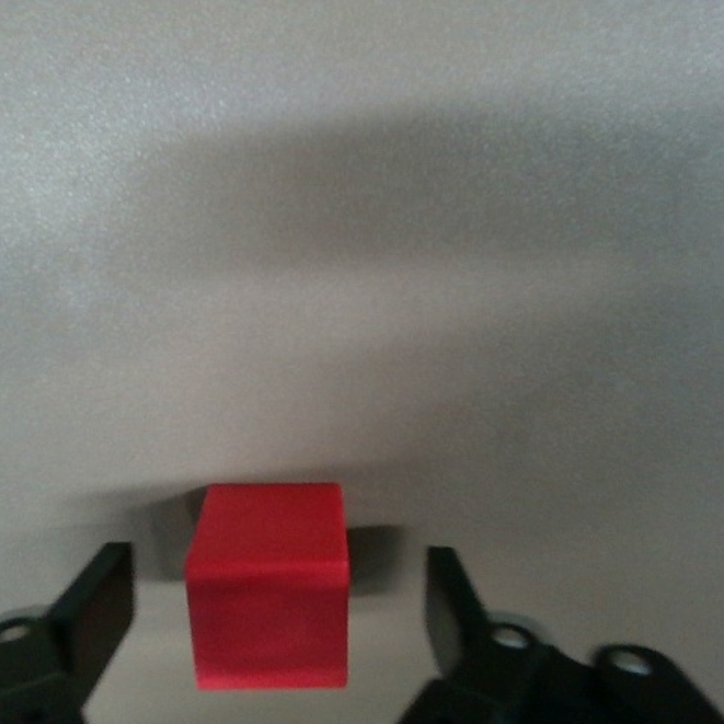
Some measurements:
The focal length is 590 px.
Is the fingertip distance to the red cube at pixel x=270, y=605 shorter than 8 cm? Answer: Yes.
